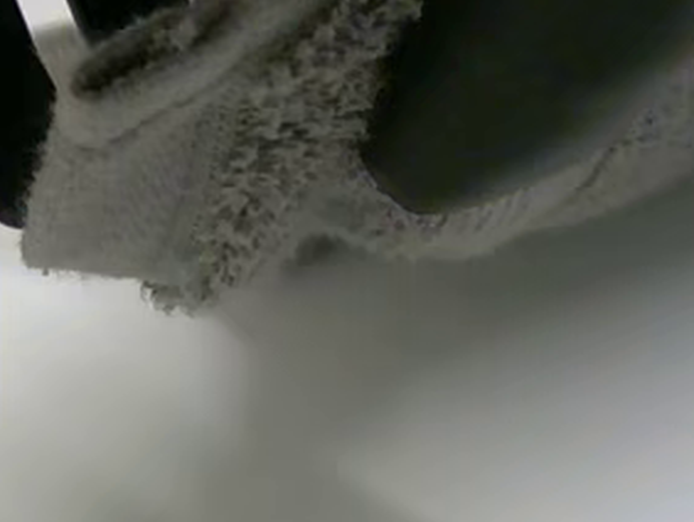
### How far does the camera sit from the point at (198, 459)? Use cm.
22.7

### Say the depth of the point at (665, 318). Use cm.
21.3

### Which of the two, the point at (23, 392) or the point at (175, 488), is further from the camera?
point at (23, 392)

